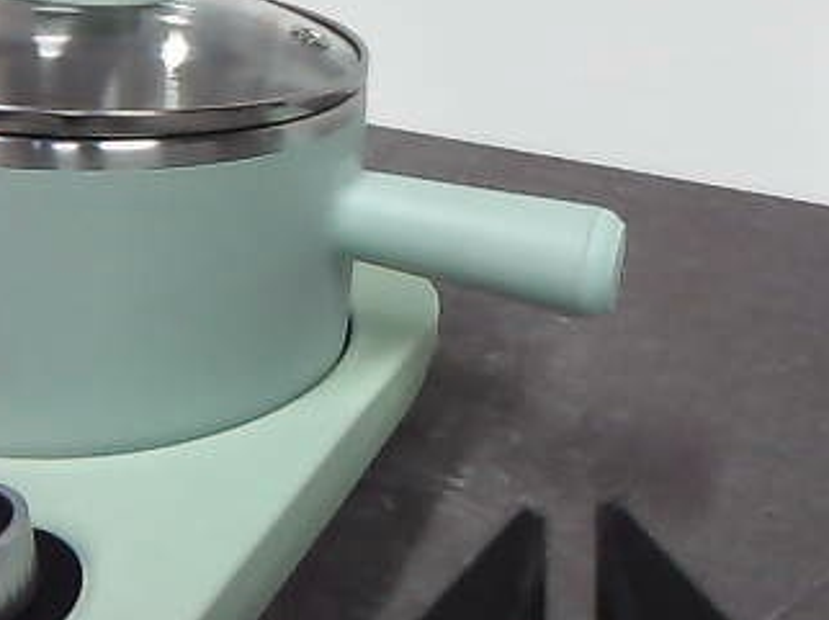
Input: How far to go forward till I'm level with the pot at x=86, y=207?
Output: 0.160 m in the pointing direction.
Input: What direction, left or right, puts the gripper in line with the pot at x=86, y=207?
Output: Going by the photo, left.
